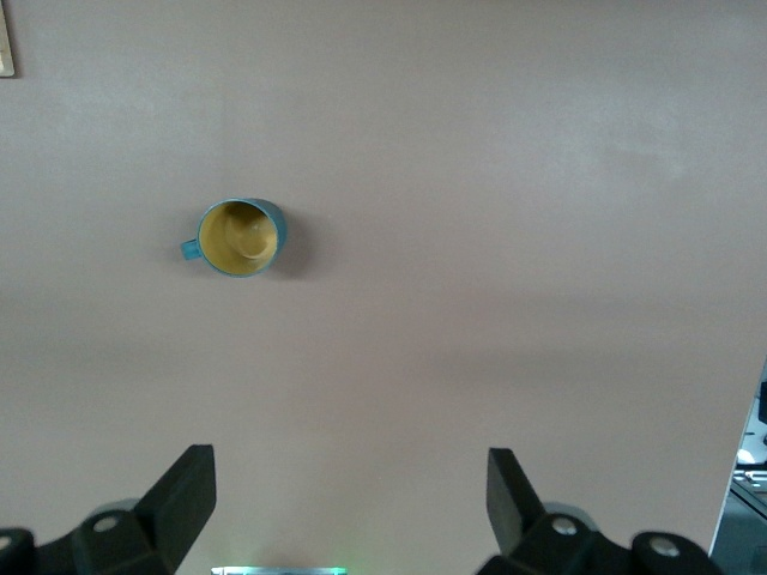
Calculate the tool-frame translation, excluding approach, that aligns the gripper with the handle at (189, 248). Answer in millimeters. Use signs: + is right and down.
(-194, -65)
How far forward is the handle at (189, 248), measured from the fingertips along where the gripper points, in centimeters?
33.8
